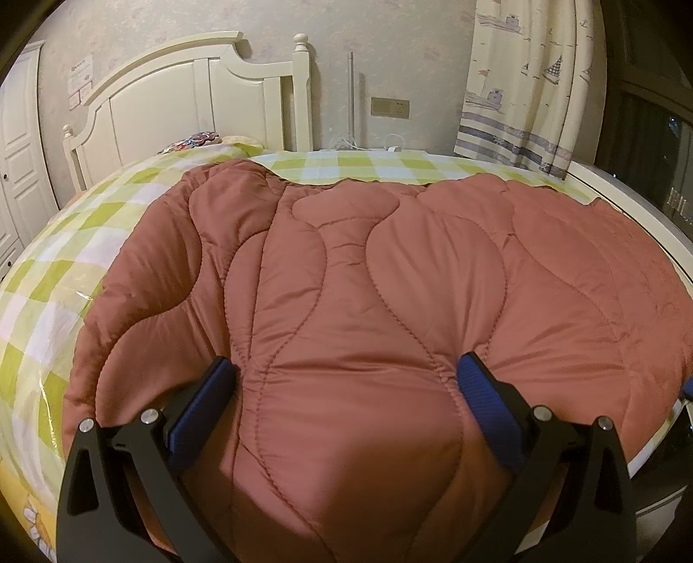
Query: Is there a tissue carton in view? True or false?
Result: False
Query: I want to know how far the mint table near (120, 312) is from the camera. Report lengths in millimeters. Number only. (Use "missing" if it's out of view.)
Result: missing
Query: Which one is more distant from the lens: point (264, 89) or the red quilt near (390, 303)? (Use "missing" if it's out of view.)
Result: point (264, 89)
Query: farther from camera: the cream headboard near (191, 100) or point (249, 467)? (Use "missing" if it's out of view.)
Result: cream headboard near (191, 100)
